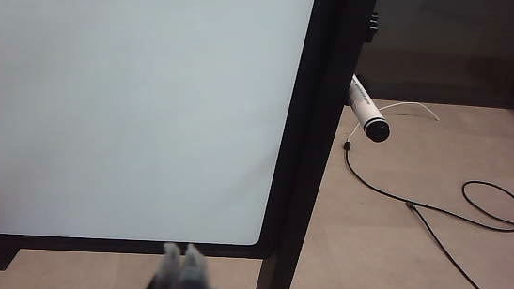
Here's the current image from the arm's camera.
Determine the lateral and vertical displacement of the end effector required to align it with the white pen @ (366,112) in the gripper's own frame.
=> right by 4.2 in and down by 3.3 in
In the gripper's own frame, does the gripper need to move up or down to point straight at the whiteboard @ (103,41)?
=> down
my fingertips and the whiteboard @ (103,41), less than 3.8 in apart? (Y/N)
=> N
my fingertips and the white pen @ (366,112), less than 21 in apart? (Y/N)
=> Y
